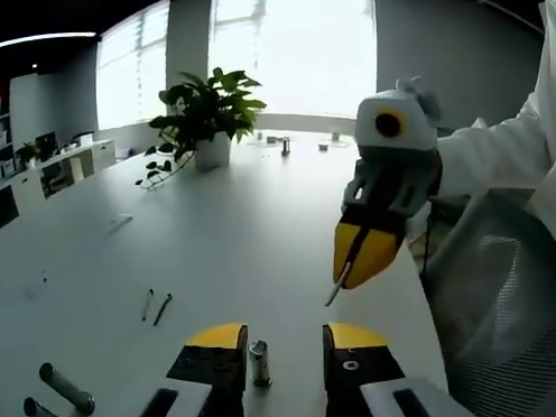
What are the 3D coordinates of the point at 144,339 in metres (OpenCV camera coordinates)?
(-0.147, 0.139, 0.199)

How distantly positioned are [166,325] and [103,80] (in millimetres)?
4181

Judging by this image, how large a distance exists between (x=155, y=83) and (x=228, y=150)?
2609 mm

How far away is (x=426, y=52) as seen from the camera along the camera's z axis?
157.5 centimetres

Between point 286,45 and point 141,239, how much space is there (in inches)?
91.80

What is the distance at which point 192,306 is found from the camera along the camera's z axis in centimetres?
25.2

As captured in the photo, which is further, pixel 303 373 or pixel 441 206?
pixel 441 206

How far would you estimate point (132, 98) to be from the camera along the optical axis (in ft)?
8.614

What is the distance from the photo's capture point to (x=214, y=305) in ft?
0.842

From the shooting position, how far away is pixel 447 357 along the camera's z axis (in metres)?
0.181

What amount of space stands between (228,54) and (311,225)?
2.464m

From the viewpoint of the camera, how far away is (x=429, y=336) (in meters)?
0.199

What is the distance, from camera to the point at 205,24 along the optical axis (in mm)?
1967

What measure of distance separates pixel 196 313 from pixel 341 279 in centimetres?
17.9

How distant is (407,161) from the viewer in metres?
0.190

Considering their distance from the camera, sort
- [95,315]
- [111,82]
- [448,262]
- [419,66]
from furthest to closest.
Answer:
[111,82], [419,66], [448,262], [95,315]

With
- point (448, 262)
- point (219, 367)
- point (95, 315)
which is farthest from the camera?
point (448, 262)

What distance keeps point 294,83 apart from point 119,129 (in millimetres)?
2638

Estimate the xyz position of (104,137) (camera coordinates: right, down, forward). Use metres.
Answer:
(-2.794, -1.196, 2.965)

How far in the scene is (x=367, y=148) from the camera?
20.9 centimetres

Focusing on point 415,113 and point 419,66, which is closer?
point 415,113

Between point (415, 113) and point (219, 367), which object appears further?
point (415, 113)

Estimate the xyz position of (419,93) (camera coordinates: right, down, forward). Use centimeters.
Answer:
(12.5, -10.4, 16.6)
